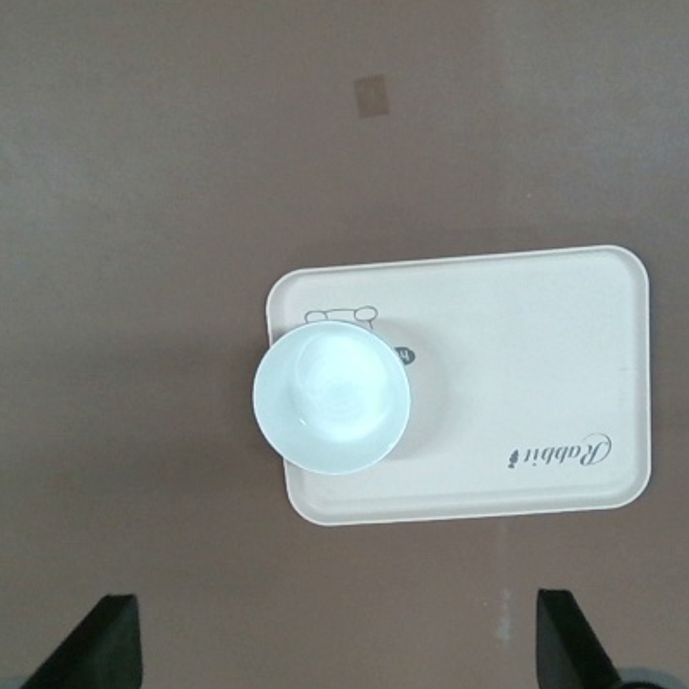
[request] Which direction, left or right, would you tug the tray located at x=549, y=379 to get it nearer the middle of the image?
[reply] left
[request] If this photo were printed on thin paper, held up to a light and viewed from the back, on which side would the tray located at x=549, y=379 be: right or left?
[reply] left
